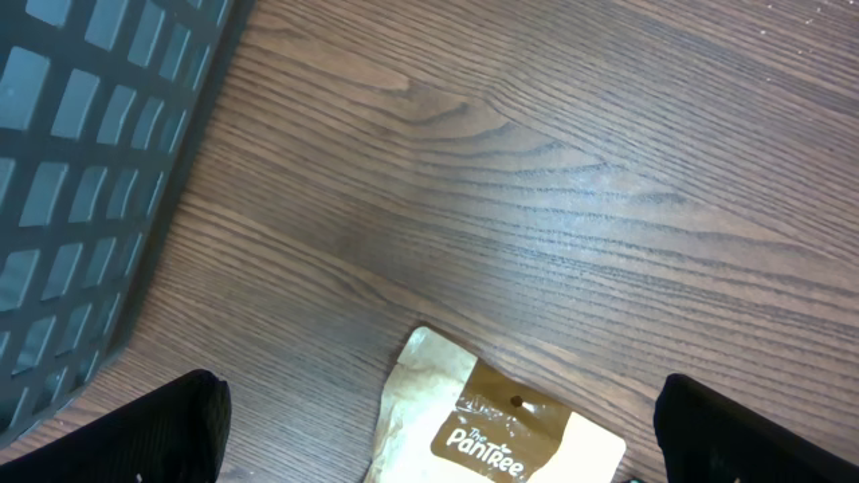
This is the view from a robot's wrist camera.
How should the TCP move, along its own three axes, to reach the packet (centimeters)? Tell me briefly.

Shift 2.3 cm right, 14.4 cm down and 11.5 cm forward.

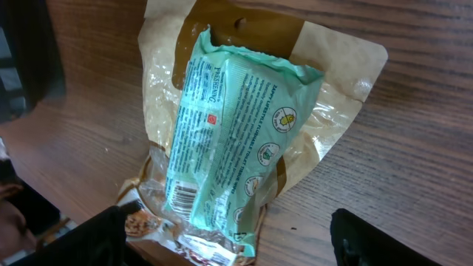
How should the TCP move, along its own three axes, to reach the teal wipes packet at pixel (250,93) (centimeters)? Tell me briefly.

Shift 0.8 cm right, 3.9 cm up and 4.5 cm forward.

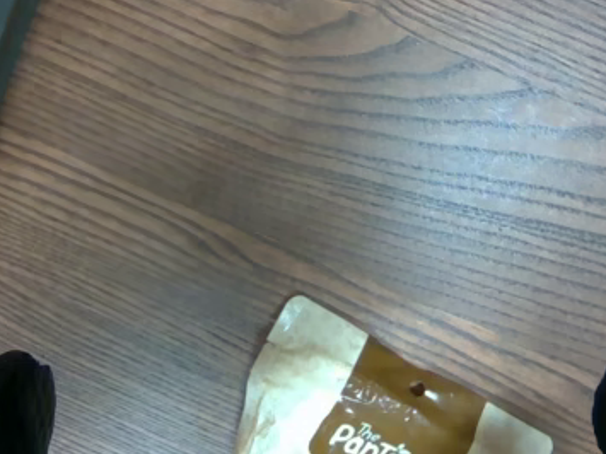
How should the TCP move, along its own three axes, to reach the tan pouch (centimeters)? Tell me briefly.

Shift 2.6 cm right, 15.4 cm down and 12.4 cm forward.

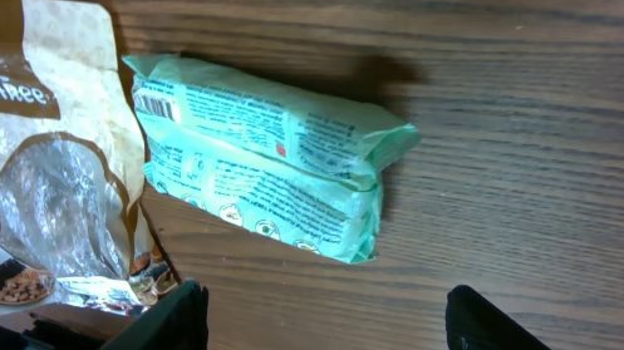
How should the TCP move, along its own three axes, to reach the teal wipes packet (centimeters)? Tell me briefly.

Shift 2.5 cm left, 0.6 cm up and 7.2 cm forward.

